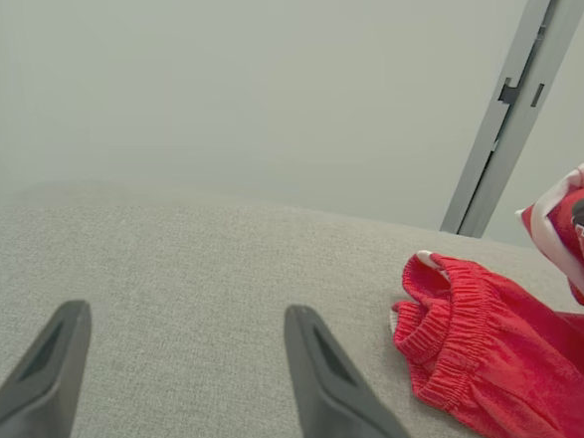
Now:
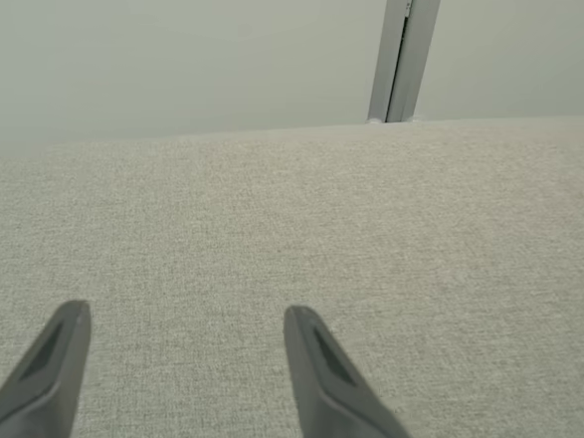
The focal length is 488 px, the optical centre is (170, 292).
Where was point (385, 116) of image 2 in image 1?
[457, 229]
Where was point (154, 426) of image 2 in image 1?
[246, 377]
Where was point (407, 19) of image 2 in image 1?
[492, 153]
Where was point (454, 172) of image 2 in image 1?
hidden
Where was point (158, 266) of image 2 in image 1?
[260, 286]
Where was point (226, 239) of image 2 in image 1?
[311, 281]
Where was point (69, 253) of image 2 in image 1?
[197, 263]
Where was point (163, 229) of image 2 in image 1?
[266, 264]
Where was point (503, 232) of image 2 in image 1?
hidden
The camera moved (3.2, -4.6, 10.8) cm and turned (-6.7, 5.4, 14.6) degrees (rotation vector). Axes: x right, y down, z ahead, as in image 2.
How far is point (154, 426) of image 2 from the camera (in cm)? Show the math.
Same point in image 1: (246, 377)
Lens distortion: small
Without the rotation = (246, 377) rotated by (6.7, -5.4, -14.6) degrees = (211, 303)
Disparity in y = 303 - 426 = -123 px
Pixels from centre = 303 - 292 = 11 px
Depth = (focal length * move down - pixels from centre * move ahead) / disparity = (488 * (-4.6) - 11 * 10.8) / (-123) = (-2244.8 - 118.8) / (-123) = -2363.6 / (-123) = 19.2 cm
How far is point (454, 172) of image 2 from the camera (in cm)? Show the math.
Same point in image 1: hidden, so can't triangulate
Depth ~ 32.7 cm
